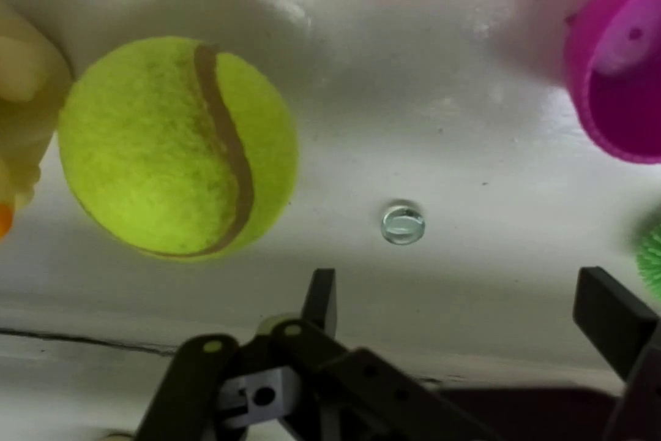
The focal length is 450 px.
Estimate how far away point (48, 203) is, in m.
0.185
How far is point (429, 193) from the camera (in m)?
0.185
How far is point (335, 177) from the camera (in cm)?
17.9
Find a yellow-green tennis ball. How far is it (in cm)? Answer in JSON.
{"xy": [179, 144], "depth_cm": 10.6}
